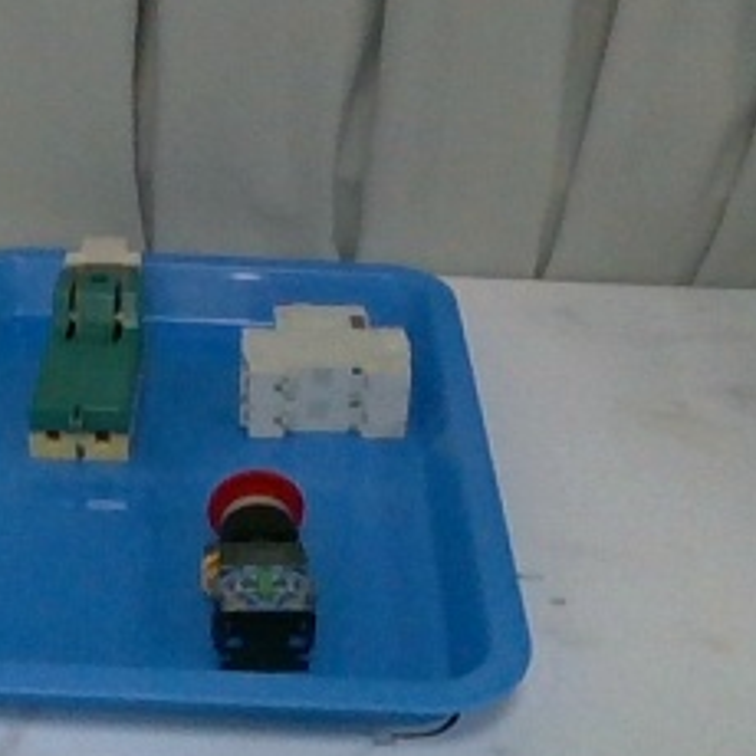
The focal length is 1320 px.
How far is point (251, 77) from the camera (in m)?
0.67
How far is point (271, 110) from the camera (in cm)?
68.5
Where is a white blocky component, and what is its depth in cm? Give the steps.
Pixel: (327, 369)
Edge pixels: (241, 371), (409, 371)
Span in the image = 409 - 241 = 168 px
Real span ≈ 7.5 cm
Distance from the camera = focal length × real span / span in the image = 1320 × 7.5 / 168 = 58.9 cm
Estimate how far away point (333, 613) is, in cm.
50.3
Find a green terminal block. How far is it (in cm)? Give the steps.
Pixel: (93, 359)
Edge pixels: (47, 346), (138, 356)
Span in the image = √((138 - 47)² + (356 - 346)²) = 92 px
Real span ≈ 4.3 cm
Distance from the camera = focal length × real span / span in the image = 1320 × 4.3 / 92 = 61.7 cm
